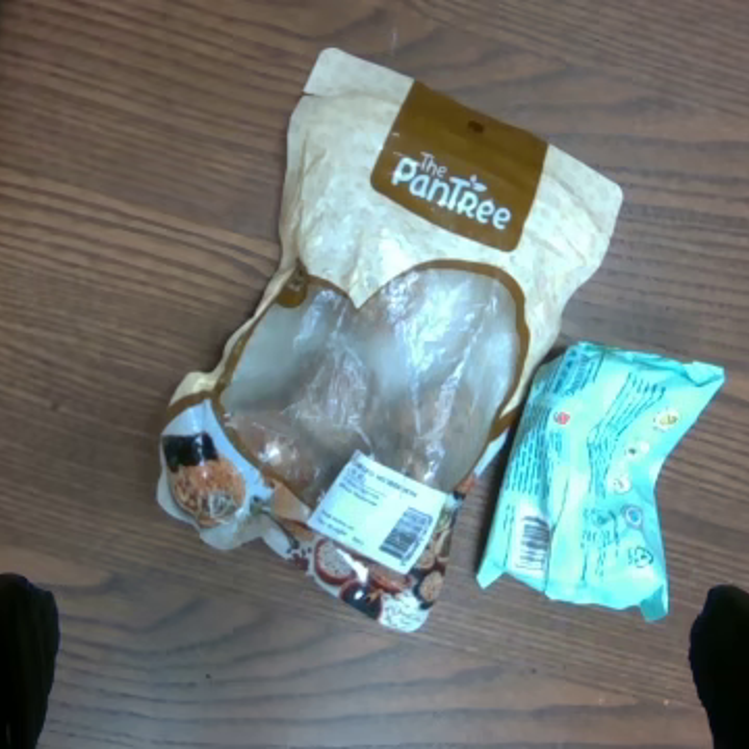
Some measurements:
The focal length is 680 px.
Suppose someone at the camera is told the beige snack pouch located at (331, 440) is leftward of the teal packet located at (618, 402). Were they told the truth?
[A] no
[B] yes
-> B
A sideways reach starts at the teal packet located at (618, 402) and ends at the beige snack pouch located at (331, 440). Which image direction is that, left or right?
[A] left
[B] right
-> A
